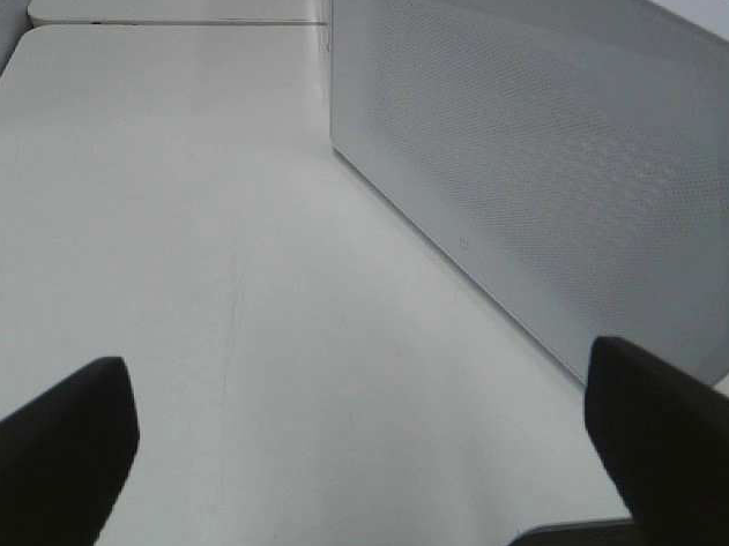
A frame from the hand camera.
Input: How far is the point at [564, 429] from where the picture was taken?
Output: about 0.381 m
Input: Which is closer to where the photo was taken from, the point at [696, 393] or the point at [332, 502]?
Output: the point at [696, 393]
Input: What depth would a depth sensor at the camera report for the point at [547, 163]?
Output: about 0.324 m
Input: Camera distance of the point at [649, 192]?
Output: about 0.278 m
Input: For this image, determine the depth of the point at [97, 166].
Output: about 0.515 m
